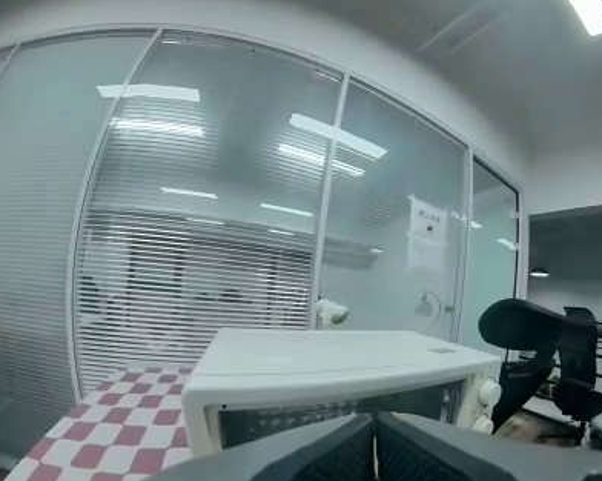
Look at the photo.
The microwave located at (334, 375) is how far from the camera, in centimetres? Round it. approx. 20 cm
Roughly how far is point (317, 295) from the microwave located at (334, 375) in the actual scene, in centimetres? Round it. approx. 87 cm
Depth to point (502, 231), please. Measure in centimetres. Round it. approx. 155 cm
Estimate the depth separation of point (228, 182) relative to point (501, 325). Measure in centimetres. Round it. approx. 70 cm
